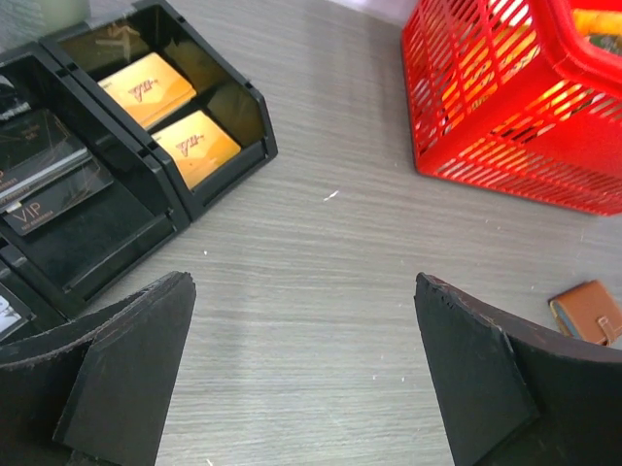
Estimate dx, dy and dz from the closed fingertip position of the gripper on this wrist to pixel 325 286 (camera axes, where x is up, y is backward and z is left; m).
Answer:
(-0.036, -0.248, -0.017)

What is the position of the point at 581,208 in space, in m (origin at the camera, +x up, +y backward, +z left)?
(0.042, -0.585, -0.418)

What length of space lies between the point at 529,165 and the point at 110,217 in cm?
46.5

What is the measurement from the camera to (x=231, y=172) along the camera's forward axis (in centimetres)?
36.2

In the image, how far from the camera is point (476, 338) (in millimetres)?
95

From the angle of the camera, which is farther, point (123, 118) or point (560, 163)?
point (560, 163)

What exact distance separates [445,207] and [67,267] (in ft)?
1.396

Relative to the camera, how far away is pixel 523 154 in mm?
437

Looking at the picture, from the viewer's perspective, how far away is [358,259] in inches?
16.66

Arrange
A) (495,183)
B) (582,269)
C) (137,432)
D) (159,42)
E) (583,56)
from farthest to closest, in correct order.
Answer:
(582,269), (495,183), (159,42), (583,56), (137,432)

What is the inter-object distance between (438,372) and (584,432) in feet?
0.201

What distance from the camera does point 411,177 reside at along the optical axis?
0.495 meters

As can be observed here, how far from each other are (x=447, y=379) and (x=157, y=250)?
0.296 metres

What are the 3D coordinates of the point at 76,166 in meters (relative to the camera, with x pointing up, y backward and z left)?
(0.060, -0.328, 0.204)

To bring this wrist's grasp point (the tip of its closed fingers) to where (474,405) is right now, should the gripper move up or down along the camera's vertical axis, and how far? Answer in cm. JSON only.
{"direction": "down", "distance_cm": 2.6}

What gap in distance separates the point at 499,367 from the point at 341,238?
0.342 m

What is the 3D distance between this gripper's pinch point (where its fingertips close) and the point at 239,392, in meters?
0.227

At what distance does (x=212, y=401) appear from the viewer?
0.322 m

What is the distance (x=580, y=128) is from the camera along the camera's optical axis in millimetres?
382

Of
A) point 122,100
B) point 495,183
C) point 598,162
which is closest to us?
point 122,100

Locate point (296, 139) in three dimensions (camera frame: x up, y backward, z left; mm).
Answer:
(113, -449, 18)

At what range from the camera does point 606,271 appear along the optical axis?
1.899ft

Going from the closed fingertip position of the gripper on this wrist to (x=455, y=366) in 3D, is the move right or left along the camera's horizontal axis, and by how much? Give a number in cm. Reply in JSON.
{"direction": "right", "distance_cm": 4.4}

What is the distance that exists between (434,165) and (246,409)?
34.6 cm

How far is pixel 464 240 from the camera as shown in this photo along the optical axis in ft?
1.612

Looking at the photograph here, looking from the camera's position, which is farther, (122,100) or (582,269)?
(582,269)

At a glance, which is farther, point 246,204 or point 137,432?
point 246,204
